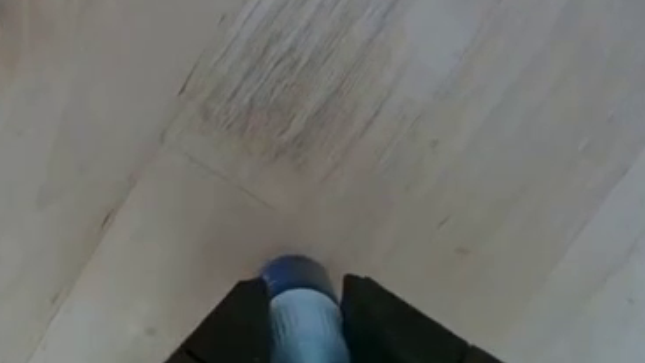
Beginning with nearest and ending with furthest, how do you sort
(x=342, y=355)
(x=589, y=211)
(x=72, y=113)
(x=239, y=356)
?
(x=239, y=356) → (x=342, y=355) → (x=72, y=113) → (x=589, y=211)

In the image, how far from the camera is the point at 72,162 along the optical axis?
0.409 ft

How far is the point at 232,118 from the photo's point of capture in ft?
0.420

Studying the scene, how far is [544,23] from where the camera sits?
0.134m

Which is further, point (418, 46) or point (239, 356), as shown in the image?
point (418, 46)

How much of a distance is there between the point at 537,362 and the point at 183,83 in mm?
110

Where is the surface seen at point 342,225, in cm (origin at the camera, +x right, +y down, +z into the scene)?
(0.4, 1.0, 13.6)

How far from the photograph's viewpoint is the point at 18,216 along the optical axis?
0.125 metres

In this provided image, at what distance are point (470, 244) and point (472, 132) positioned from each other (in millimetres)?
27

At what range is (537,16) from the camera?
0.133 m

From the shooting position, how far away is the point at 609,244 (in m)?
0.145

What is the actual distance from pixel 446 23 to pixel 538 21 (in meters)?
0.021

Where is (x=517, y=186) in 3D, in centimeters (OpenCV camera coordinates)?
(4.5, 0.1, 14.0)

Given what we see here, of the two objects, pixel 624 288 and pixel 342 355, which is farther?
pixel 624 288

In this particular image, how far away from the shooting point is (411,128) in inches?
5.27

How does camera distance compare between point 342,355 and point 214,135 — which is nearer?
point 342,355

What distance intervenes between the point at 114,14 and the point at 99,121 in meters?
0.024

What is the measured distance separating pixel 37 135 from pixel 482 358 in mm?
103

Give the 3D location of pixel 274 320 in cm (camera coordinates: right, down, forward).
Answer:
(-0.9, 2.5, 10.2)

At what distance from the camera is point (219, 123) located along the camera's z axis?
128 mm

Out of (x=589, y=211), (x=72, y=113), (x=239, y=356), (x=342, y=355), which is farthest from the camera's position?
(x=589, y=211)

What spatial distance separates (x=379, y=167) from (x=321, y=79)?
0.080ft

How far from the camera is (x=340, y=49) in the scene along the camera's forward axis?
0.422 feet
